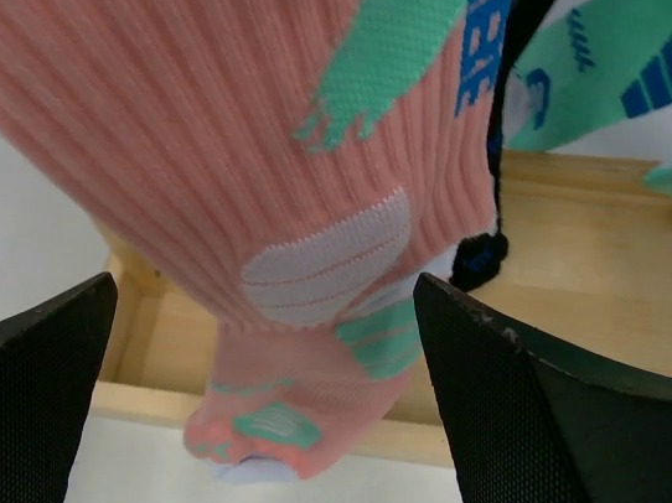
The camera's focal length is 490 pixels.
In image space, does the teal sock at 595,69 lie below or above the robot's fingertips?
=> above
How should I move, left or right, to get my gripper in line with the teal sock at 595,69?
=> right
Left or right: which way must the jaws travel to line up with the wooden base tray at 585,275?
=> right
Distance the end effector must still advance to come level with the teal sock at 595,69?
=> ~204 mm
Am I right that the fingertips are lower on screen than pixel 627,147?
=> yes
